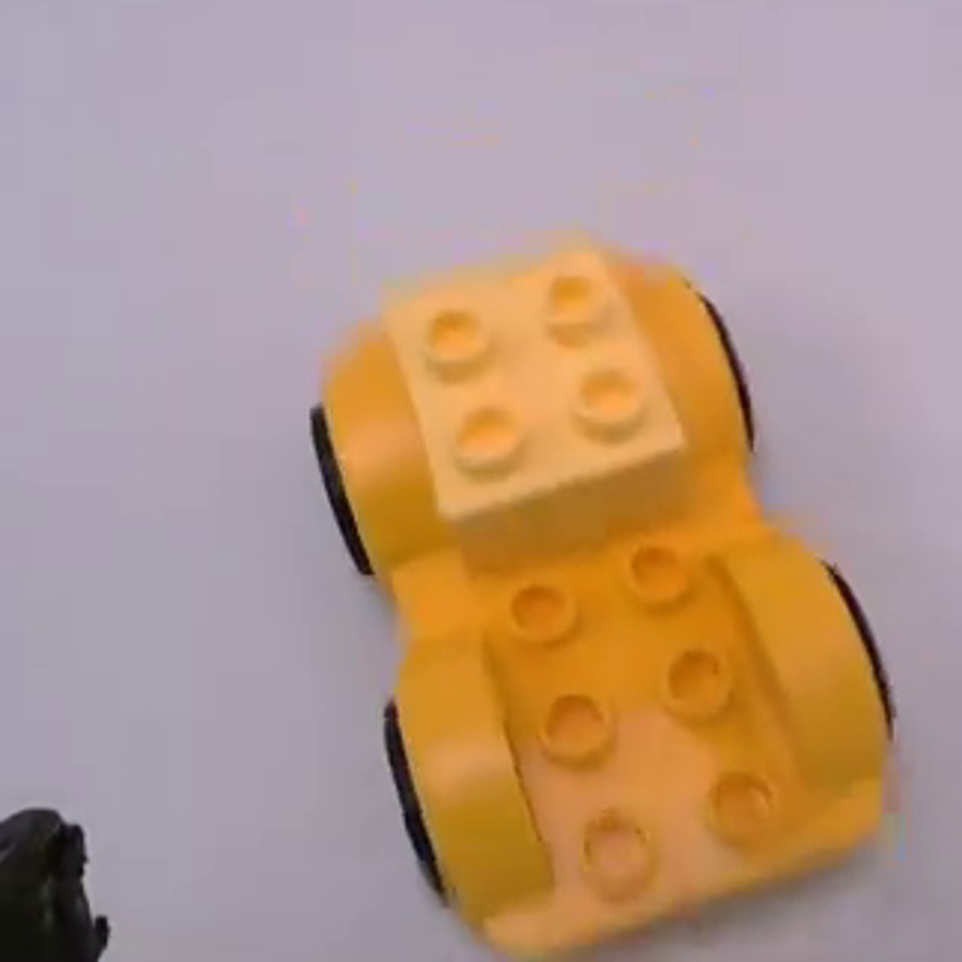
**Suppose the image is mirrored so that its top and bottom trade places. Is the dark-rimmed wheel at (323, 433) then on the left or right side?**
left

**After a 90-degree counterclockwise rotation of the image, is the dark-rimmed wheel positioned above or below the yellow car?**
below

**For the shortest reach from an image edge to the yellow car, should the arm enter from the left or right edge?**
right

